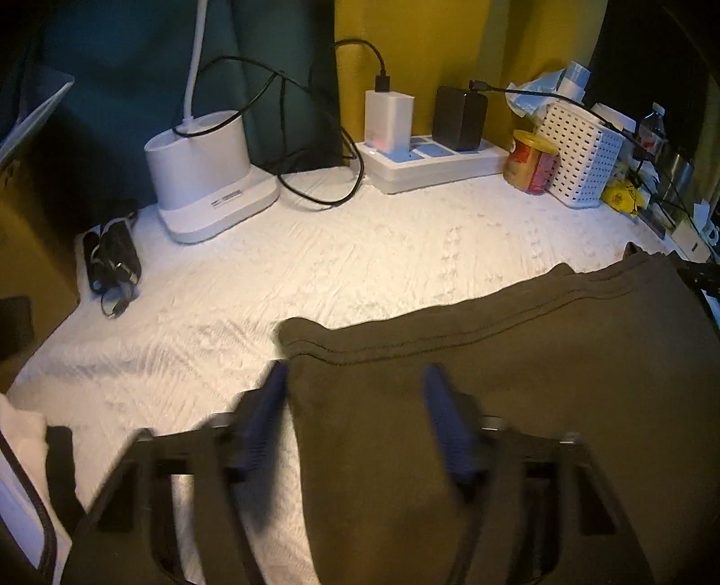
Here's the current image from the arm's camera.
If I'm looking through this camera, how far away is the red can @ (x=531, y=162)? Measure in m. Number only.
0.228
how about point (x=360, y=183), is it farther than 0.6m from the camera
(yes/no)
No
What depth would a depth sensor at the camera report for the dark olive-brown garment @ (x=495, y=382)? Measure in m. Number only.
0.114
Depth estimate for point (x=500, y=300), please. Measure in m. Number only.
0.146
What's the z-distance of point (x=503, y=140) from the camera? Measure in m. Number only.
0.278
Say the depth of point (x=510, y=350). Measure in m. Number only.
0.123
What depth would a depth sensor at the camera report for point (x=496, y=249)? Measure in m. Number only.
0.187
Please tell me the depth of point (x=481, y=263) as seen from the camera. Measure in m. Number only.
0.176
